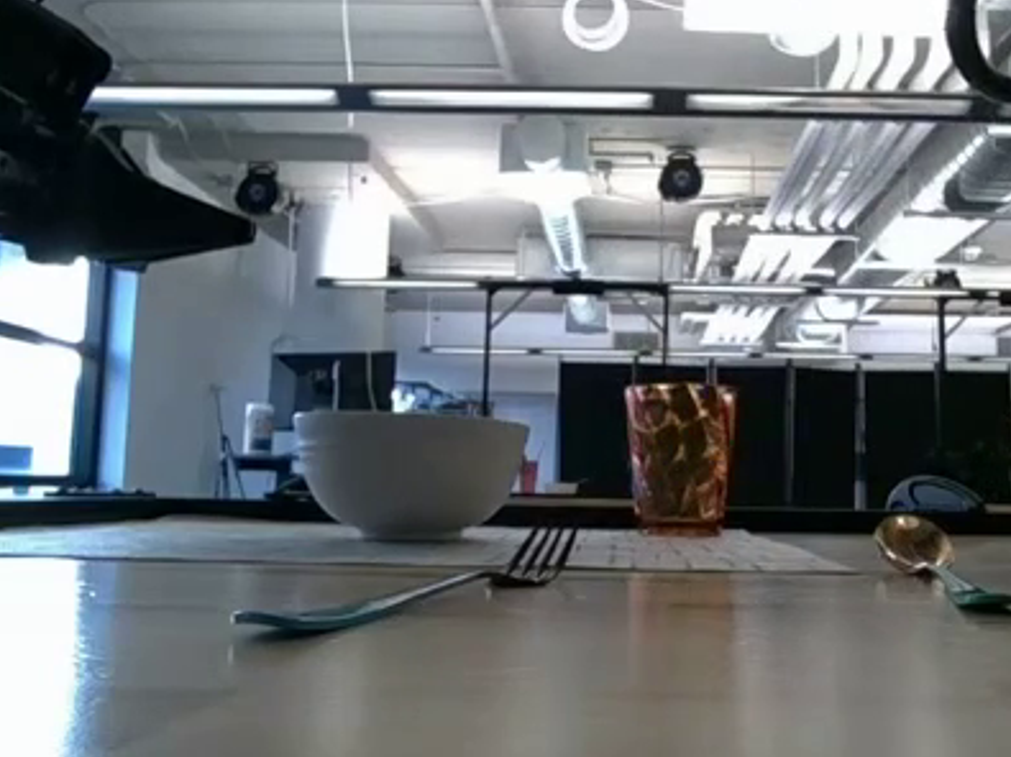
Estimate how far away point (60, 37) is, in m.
0.381
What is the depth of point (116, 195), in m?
0.395
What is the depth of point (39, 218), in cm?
39.1
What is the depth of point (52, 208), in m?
0.372
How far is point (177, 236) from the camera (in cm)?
40.4
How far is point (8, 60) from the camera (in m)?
0.377
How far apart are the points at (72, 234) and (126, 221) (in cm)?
2.3
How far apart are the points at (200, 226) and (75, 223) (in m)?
0.051
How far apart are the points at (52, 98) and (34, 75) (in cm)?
2.2
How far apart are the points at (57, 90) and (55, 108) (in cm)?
1.0
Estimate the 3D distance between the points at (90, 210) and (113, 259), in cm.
3.2
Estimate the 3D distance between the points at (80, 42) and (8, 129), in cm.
6.6
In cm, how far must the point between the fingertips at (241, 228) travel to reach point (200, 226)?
1.9
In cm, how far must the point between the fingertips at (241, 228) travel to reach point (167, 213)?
3.3
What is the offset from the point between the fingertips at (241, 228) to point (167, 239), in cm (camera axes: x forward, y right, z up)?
-1.9, -2.7, -0.9
